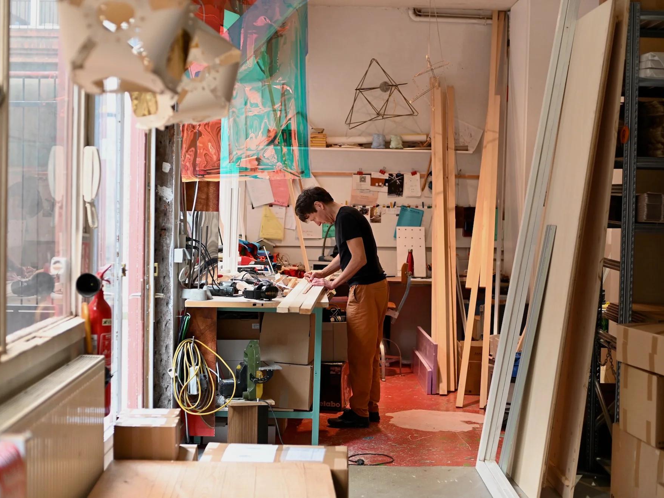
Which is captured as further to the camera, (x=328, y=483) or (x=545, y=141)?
(x=545, y=141)

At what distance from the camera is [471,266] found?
535cm

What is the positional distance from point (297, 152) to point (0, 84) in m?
2.08

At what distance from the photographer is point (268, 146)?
3495 millimetres

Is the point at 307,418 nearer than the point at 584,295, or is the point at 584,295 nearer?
the point at 584,295

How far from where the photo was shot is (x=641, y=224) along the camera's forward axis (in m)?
3.06

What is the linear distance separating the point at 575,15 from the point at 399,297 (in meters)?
3.43

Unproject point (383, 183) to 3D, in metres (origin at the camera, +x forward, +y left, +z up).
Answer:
(6.26, -0.51, 0.64)

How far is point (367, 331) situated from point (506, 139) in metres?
2.56

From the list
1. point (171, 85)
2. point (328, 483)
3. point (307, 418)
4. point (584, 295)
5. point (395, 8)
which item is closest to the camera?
point (171, 85)

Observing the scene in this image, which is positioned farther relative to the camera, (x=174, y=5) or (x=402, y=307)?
(x=402, y=307)

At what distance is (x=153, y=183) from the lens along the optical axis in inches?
131

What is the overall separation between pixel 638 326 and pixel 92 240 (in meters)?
2.41

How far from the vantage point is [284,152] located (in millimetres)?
3534

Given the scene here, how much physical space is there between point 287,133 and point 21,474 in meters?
2.60

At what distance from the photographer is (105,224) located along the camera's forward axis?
293 cm

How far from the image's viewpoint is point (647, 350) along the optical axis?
2781 millimetres

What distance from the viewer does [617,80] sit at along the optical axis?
2.99 m

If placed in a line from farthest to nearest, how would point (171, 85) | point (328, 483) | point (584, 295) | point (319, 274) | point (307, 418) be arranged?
point (319, 274) → point (307, 418) → point (584, 295) → point (328, 483) → point (171, 85)

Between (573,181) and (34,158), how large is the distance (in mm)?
2375

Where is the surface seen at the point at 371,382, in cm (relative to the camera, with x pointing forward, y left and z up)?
(433, -27, -90)

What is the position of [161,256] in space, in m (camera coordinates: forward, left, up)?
(3.43, 0.91, -0.04)

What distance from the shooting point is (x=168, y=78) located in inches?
43.1
